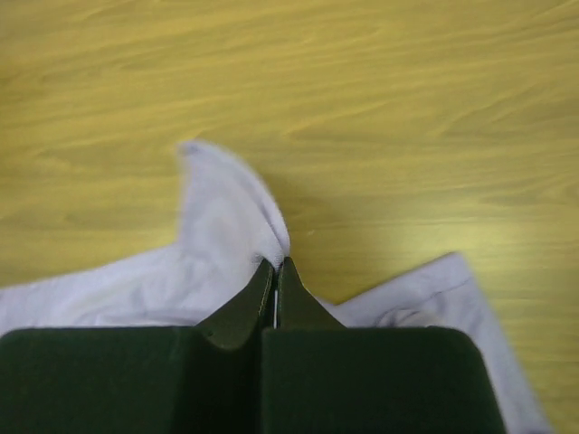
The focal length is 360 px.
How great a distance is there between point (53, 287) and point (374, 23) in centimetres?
40.4

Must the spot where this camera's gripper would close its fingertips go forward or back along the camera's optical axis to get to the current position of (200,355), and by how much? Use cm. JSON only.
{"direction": "back", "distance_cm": 10.8}

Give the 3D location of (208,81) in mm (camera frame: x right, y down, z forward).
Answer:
(-85, -139, 358)

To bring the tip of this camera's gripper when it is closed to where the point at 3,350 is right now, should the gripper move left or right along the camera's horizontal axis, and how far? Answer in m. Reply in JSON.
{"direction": "left", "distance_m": 0.021}

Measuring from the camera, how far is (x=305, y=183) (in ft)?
1.051

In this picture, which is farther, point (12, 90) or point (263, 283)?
point (12, 90)

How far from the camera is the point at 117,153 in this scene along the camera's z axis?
37.4cm

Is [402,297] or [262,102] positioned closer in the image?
[402,297]

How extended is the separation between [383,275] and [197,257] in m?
0.167

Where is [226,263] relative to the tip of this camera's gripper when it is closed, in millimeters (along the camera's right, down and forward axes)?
(-51, 20, 163)

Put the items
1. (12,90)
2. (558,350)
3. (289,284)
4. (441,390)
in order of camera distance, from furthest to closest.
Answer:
1. (12,90)
2. (558,350)
3. (289,284)
4. (441,390)

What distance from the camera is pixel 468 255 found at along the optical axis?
0.281 metres

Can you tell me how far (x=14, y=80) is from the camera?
16.65 inches

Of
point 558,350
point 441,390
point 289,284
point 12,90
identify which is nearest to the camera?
point 441,390

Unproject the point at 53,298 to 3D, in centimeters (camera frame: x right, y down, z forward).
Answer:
(-23.9, 8.0, 35.2)

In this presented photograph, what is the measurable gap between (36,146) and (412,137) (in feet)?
1.341

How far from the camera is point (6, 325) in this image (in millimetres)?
354

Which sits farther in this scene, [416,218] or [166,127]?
[166,127]

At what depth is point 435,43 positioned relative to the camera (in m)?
0.308

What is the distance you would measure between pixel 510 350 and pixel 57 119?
0.499m

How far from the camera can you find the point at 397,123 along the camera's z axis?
0.307 m

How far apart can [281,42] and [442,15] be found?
0.147 meters

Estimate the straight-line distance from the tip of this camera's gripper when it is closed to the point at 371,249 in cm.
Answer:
16.7

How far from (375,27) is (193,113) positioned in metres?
0.193

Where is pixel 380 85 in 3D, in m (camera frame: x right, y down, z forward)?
(0.079, -0.119, 0.315)

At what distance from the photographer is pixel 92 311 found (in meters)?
0.334

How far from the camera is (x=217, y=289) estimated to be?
32.2cm
